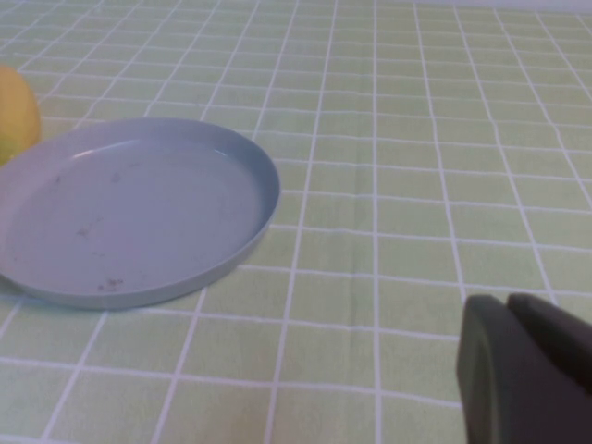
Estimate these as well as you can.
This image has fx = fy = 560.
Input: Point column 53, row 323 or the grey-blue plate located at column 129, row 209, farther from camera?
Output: the grey-blue plate located at column 129, row 209
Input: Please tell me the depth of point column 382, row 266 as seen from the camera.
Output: 13.6 inches.
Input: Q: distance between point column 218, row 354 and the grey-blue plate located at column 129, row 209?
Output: Estimated: 5.5 inches.
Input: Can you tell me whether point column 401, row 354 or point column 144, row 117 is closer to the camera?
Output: Point column 401, row 354 is closer to the camera.
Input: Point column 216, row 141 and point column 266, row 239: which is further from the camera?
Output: Point column 216, row 141 is further away.
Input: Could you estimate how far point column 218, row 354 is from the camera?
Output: I'd estimate 11.3 inches.
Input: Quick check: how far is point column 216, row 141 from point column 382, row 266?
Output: Roughly 6.9 inches in a straight line.
